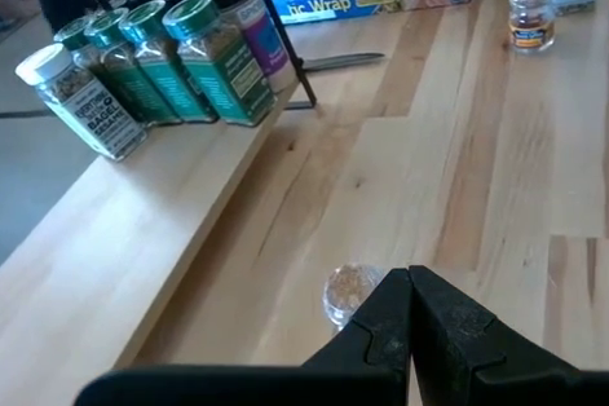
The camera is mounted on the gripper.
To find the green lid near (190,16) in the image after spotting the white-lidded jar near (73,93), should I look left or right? Right.
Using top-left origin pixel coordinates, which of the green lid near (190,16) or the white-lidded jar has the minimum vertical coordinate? The green lid.
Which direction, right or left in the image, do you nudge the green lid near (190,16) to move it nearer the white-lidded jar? Left.
